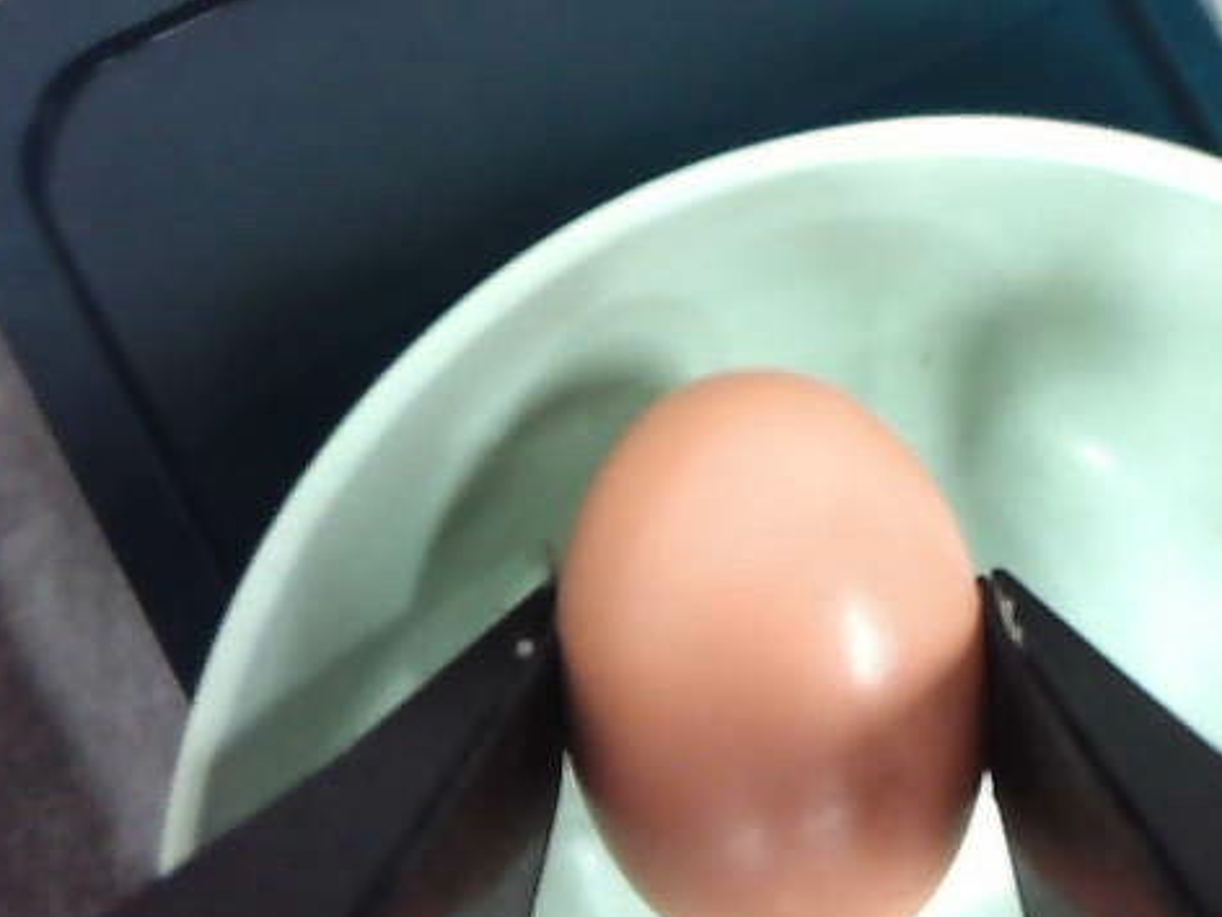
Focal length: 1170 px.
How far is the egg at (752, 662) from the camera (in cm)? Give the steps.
Physical span ≈ 3.8 cm
Endpoints: (565, 671), (981, 652)
Span in pixels = √((981 − 565)² + (671 − 652)²) = 416 px
Distance from the camera = focal length × physical span ÷ span in pixels = 1170 × 3.8 ÷ 416 = 10.7 cm
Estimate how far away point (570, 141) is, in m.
0.159
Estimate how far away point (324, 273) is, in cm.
15.4
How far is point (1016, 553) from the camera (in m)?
0.150
